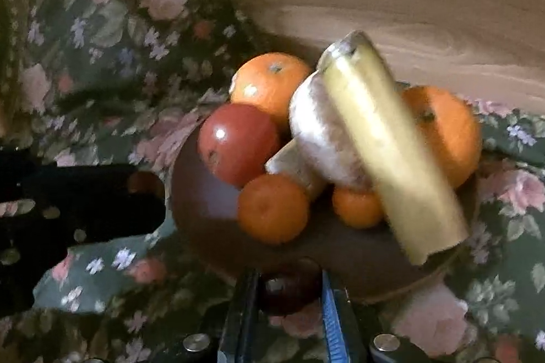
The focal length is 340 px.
### How far is the brown plate at <368, 259> away from the red apple at <239, 138>, in mm?
97

### the red apple at <239, 138>, width
Use mm.
44

